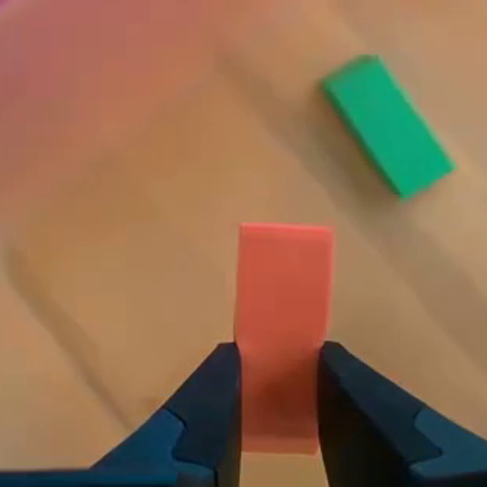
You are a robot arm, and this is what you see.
Operator: With fingers that open to 0.03 metres, is the orange-red eraser located at <285, 252> narrow enough for the gripper to close around it?
Robot: yep
Operator: To end up at the green eraser located at <366, 94>, should the orange-red eraser located at <285, 252> be nudged left or right?
Robot: right
Operator: Hey, quick question: would the green eraser located at <366, 94> be too wide for the gripper if the fingers open to 0.034 metres?
Robot: nope
Operator: depth check: moving the orange-red eraser located at <285, 252> to the green eraser located at <366, 94>, does it go closer to the camera or farther from it?
Robot: farther
